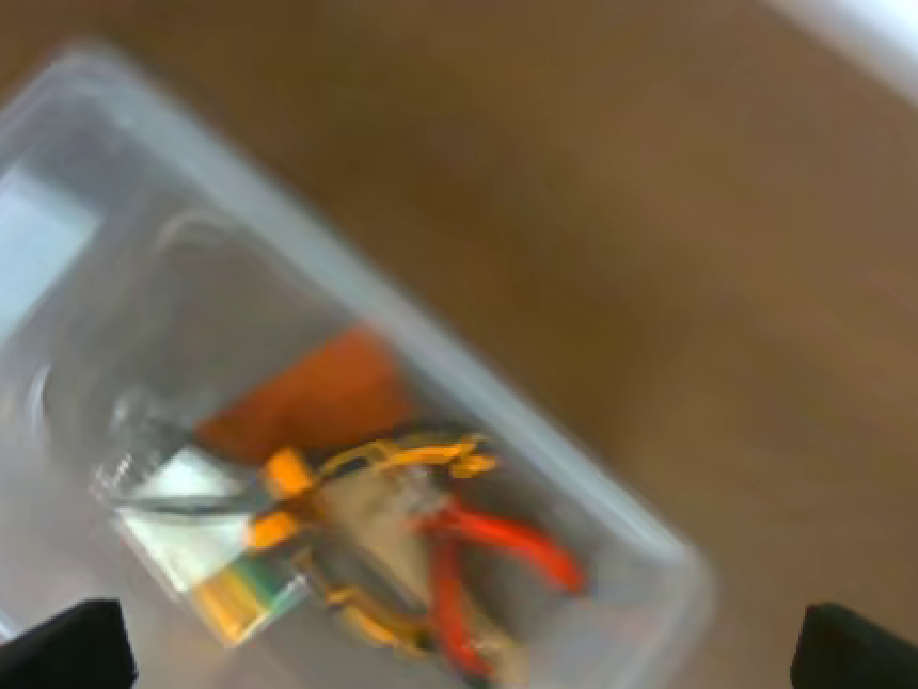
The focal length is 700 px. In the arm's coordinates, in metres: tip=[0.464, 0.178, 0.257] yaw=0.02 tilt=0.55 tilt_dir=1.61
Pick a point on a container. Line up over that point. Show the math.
Container: pixel (99, 269)
Going straight down, the gripper lands at: (461, 511)
Gap right in the picture ≈ -0.198 m
Gap up in the picture ≈ 0.126 m
Picture right, in the arm's axes = (cos(yaw), sin(yaw)) = (cos(0.02), sin(0.02)) = (1.000, 0.020)
Picture up, in the arm's axes = (-sin(yaw), cos(yaw)) = (-0.020, 1.000)
Move = gap right · picture right + gap up · picture up = -0.198 · (1.000, 0.020) + 0.126 · (-0.020, 1.000) = (-0.201, 0.122) m
Goal = tip + move = (0.464, 0.178) + (-0.201, 0.122) = (0.263, 0.300) m
Length of the move = √((-0.201)² + 0.122²) = 0.235 m
Lined up already (within 0.02 m)? 0.235 ≥ 0.02, so no
